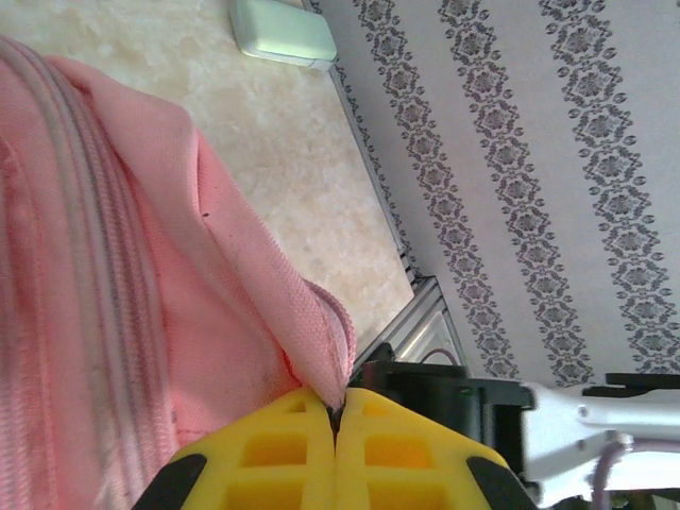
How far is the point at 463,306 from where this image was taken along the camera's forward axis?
2.807 feet

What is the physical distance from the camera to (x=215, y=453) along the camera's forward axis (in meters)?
0.065

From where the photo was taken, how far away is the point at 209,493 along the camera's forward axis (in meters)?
0.056

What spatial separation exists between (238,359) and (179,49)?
511 millimetres

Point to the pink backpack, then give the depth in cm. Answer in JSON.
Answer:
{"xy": [128, 266], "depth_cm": 10.9}

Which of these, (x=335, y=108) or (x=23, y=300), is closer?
(x=23, y=300)

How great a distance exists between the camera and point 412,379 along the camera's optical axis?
22.0cm

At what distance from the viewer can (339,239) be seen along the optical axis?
2.177 feet

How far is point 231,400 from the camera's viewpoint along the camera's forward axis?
0.108 metres

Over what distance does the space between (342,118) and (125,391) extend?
0.674 meters

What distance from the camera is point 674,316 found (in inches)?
25.11

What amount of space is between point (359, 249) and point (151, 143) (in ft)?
1.956

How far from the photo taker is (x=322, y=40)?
2.091 ft

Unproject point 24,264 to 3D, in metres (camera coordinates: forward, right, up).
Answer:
(0.107, -0.081, -0.002)

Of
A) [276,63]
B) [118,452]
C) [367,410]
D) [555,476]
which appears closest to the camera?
[367,410]

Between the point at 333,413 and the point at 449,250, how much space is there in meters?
0.775

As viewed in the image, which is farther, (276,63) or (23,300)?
(276,63)

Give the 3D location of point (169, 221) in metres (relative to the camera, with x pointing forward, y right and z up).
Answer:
(0.109, -0.044, 0.009)
